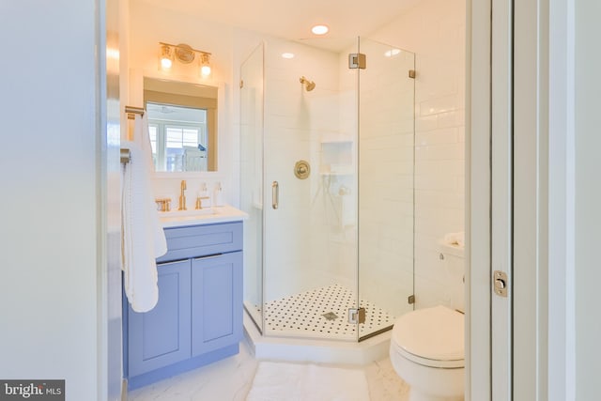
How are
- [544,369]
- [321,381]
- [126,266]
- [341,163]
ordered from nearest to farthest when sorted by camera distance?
1. [544,369]
2. [126,266]
3. [321,381]
4. [341,163]

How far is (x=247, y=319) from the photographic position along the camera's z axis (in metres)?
2.23

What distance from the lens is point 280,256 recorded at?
8.42ft

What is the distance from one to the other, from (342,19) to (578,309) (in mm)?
2323

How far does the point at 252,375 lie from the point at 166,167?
1528 mm

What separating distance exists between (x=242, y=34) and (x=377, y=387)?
2741 millimetres

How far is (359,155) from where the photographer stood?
7.62 ft

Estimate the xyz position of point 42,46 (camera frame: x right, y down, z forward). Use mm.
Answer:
(-317, -189, 352)

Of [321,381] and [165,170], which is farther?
[165,170]

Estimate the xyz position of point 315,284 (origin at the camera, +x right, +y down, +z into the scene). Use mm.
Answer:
(139, 796, 2723)

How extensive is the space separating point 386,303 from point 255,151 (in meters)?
1.64

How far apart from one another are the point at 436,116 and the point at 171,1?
200 centimetres

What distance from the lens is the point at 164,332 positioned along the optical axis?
1624 mm

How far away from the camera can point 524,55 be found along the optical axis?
0.57 metres

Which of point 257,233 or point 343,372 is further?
point 257,233

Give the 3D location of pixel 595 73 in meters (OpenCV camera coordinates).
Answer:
(0.58, -0.25, 0.56)

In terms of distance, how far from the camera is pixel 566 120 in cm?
56

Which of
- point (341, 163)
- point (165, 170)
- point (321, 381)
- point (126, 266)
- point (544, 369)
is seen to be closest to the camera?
point (544, 369)

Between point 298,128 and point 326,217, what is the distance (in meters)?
0.87

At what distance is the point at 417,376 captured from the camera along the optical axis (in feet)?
3.97

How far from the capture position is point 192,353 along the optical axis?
5.59ft

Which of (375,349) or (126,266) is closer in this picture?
(126,266)

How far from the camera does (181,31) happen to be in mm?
2162
